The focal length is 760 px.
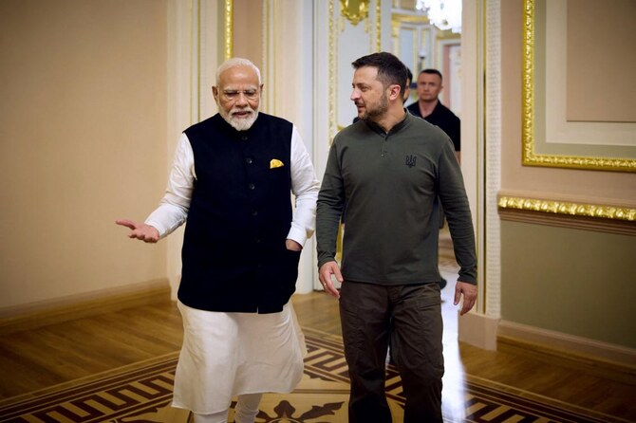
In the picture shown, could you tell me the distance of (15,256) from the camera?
4.83 metres

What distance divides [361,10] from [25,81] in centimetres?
258

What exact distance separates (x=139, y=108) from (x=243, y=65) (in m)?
2.95

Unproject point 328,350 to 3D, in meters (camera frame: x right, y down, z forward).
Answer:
(0.06, 0.80, 4.37)

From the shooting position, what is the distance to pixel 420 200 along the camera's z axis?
8.55 feet

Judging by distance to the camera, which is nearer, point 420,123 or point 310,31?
point 420,123

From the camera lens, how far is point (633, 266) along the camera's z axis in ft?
12.6

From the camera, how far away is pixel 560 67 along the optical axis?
4016 mm

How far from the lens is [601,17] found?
3840mm

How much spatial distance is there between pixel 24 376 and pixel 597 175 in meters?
3.16

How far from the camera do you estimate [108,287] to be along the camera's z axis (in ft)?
17.6

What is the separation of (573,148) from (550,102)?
28 cm

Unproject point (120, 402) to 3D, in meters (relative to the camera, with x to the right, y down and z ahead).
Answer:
(-0.93, 0.90, 3.56)

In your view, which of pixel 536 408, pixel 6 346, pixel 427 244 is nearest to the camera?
pixel 427 244

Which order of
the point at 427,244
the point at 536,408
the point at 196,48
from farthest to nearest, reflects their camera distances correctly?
the point at 196,48 → the point at 536,408 → the point at 427,244

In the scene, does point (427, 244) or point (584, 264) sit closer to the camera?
point (427, 244)

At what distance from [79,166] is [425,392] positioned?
334 cm

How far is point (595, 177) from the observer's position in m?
3.94

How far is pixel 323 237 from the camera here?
8.87 ft

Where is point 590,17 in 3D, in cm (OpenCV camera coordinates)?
(140, -99, 388)

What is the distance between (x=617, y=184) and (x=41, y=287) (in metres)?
3.58

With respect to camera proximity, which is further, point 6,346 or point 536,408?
point 6,346

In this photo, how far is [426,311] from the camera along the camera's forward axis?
2.57m
